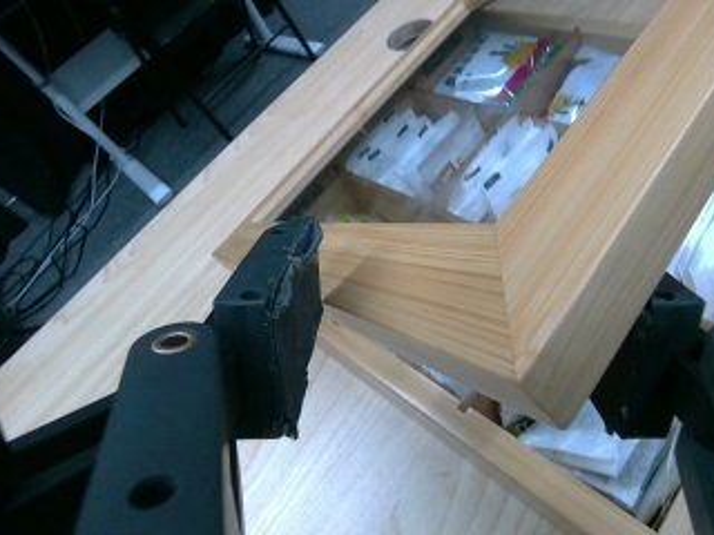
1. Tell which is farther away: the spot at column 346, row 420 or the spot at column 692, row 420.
the spot at column 346, row 420
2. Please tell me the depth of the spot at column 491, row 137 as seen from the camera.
9.4 inches
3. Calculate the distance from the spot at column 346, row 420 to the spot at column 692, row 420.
8.4 inches
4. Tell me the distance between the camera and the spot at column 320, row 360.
11.7 inches
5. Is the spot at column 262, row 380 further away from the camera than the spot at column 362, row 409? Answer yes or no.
no
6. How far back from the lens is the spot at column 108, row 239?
68.0 inches
